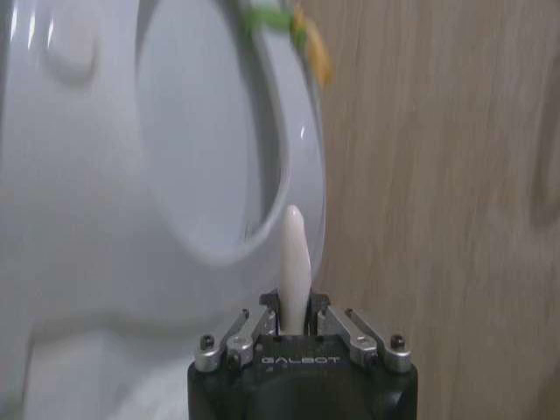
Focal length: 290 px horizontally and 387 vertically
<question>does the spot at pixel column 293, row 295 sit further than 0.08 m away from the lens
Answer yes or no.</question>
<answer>Yes.</answer>
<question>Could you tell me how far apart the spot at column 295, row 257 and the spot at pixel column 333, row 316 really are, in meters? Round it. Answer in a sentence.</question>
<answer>The segment joining the spot at column 295, row 257 and the spot at pixel column 333, row 316 has a length of 0.04 m.</answer>
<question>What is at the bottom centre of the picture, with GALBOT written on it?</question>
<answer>A robot gripper</answer>
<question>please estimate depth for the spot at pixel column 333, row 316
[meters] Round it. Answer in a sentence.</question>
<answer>The scene depth at the spot at pixel column 333, row 316 is 0.16 m.</answer>
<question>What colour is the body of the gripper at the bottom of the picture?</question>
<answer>Black</answer>
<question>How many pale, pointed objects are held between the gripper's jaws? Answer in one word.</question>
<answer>One</answer>
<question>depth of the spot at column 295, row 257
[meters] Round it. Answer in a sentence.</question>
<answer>From where the picture was taken, the spot at column 295, row 257 is about 0.19 m away.</answer>
